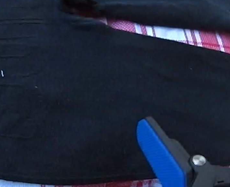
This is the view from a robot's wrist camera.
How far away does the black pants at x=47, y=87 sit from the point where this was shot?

about 0.16 meters

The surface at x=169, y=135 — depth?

about 0.17 meters

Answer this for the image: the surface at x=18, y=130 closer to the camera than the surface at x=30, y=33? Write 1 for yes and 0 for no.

1

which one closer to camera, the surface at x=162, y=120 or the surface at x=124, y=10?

the surface at x=162, y=120

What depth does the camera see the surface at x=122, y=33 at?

about 0.19 meters

